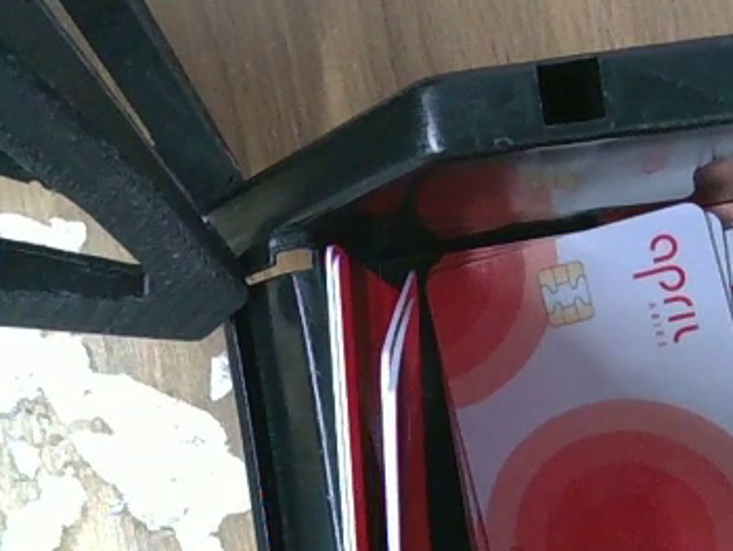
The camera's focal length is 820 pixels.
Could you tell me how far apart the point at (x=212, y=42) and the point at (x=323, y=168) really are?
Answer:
8.1 centimetres.
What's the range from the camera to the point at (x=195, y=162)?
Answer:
15.3 centimetres.
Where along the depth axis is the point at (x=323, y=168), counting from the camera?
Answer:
11.1 centimetres.
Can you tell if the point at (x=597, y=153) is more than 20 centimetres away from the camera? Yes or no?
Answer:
No.
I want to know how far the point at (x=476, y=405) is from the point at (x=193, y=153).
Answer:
7.1 centimetres.
